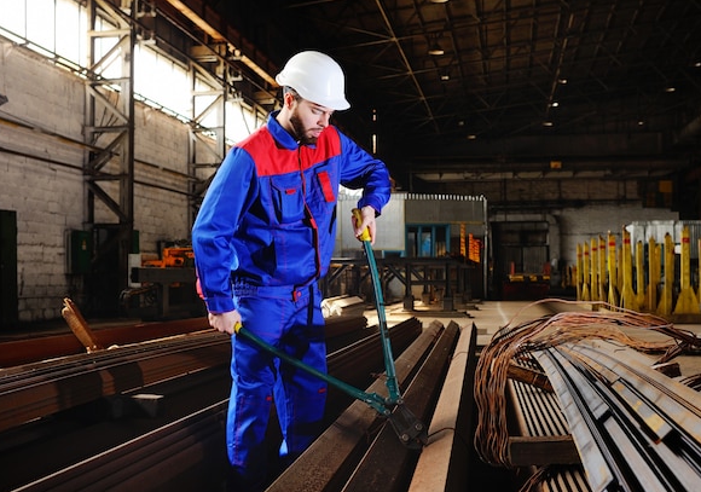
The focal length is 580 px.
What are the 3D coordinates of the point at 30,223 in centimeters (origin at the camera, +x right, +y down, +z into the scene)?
(-502, -36, 901)

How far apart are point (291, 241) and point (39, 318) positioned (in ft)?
27.9

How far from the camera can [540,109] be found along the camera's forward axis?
2258cm

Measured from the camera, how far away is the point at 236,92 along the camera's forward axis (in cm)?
1345

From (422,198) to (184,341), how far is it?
13.1 metres

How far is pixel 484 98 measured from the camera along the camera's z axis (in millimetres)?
20275

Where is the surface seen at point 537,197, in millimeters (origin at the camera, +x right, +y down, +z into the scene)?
(7783, -2016, 24013)

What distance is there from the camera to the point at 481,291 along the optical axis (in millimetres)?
17677

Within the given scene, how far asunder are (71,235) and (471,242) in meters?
10.8

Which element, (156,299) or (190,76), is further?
(190,76)

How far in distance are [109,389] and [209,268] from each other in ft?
4.59

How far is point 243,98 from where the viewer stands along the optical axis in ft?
45.5

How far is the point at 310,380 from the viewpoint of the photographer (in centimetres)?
227

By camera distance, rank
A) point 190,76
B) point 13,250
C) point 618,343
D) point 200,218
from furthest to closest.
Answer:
point 190,76, point 13,250, point 618,343, point 200,218

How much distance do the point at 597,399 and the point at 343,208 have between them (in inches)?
515

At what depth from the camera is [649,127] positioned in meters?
23.2

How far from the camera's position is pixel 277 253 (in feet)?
7.07

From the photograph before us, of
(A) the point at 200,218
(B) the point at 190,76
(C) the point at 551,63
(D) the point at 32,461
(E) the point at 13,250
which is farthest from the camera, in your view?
(C) the point at 551,63

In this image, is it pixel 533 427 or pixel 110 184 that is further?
pixel 110 184

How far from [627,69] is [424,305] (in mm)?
12281

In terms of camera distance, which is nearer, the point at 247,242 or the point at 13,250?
the point at 247,242

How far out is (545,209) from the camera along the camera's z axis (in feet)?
76.9

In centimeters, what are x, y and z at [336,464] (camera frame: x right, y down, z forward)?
(-4, 68, 180)
